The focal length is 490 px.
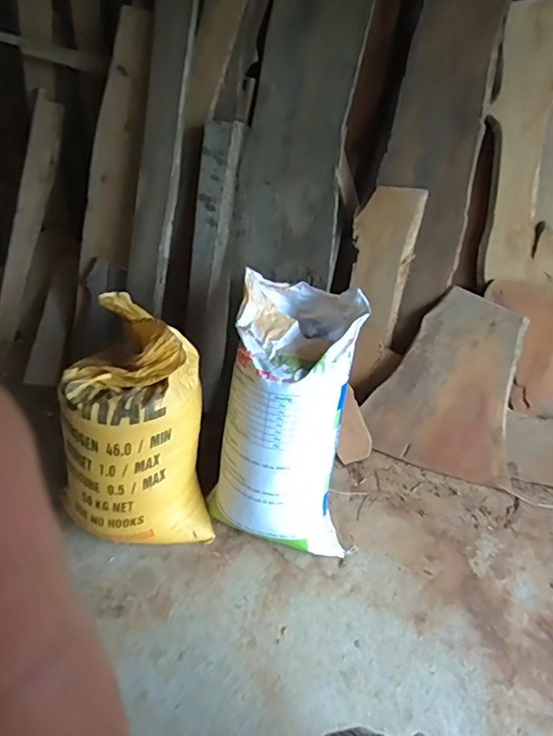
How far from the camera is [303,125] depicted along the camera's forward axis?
4.709ft

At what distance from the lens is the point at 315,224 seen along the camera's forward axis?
153.4cm

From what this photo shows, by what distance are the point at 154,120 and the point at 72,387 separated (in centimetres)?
98.8

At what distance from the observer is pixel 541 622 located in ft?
4.592

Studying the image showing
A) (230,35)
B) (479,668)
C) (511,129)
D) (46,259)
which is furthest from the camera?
(46,259)

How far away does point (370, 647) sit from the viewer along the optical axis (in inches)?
52.99

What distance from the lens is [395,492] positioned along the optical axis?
170.2 cm

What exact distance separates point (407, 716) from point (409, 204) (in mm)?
1456

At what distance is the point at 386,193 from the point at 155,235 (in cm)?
78.7

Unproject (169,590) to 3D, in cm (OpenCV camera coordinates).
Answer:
(-31.8, 66.2, 144.3)

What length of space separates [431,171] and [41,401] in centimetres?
159.5

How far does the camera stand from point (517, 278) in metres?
1.647

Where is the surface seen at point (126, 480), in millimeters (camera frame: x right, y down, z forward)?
(-393, 296, 1273)

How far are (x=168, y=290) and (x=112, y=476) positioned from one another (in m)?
0.727

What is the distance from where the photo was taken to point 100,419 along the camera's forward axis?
46.73 inches

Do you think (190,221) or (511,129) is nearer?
(511,129)

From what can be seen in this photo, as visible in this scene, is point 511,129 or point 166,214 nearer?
point 511,129

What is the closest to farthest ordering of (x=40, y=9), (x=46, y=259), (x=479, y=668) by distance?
(x=479, y=668) → (x=40, y=9) → (x=46, y=259)

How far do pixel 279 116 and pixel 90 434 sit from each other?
1.065m

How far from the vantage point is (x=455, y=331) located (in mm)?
1644

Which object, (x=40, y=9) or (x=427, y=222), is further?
(x=40, y=9)

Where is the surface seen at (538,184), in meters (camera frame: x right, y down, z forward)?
(0.839, -0.587, 1.556)

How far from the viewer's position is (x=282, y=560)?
1.511m
